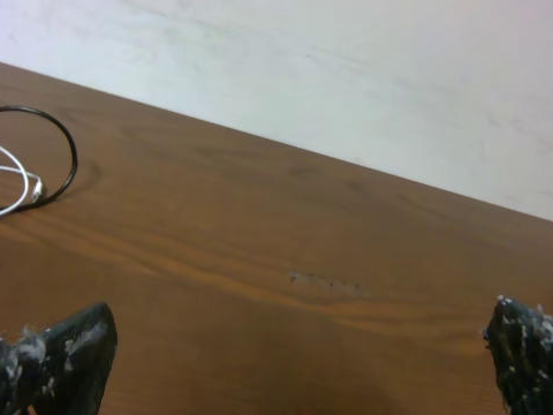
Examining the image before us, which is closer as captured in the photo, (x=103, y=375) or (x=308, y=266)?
(x=103, y=375)

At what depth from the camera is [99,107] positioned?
21.32 inches

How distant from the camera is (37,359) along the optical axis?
72 mm

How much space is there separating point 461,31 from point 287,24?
0.760ft

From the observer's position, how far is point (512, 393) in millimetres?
83

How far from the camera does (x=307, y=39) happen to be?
1.681 feet

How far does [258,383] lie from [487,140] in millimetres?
489

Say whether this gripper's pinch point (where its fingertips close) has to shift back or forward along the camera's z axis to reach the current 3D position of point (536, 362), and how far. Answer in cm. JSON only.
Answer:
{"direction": "back", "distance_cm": 2.1}

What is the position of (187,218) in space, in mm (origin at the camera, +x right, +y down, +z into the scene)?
(-91, 11, 387)

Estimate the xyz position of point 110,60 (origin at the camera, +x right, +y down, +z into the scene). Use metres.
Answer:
(-0.247, -0.219, 0.564)

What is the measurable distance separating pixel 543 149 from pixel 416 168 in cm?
18.6

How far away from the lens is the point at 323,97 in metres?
0.546

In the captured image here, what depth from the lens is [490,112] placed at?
20.60 inches

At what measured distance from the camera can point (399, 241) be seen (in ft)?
1.460

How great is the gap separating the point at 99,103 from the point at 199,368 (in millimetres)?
446

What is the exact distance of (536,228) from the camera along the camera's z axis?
565 mm

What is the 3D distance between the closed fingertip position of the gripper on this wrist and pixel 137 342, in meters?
0.205

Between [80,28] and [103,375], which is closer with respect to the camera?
[103,375]

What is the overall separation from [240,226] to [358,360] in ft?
0.582

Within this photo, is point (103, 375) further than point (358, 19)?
No

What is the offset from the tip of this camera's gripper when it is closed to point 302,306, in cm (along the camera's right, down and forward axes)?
(1.9, 5.1, 23.1)

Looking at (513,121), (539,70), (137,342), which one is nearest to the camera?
(137,342)

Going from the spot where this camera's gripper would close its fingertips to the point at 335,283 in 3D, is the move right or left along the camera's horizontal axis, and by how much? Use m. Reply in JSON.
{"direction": "right", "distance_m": 0.053}

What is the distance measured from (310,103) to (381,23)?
0.143 m

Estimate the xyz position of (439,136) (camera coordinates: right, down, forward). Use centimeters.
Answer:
(24.6, -10.7, 55.1)

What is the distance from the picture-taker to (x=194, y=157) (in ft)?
1.616

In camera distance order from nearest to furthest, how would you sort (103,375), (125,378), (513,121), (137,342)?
(103,375) < (125,378) < (137,342) < (513,121)
